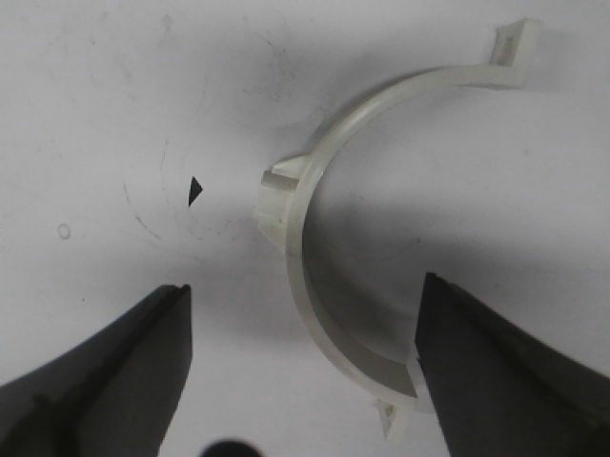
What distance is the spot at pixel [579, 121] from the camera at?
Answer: 17.0 centimetres.
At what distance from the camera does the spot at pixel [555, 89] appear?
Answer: About 16.8 centimetres from the camera.
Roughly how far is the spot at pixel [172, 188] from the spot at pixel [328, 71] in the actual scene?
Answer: Around 7.1 centimetres.
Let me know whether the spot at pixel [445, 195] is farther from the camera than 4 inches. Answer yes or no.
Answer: yes
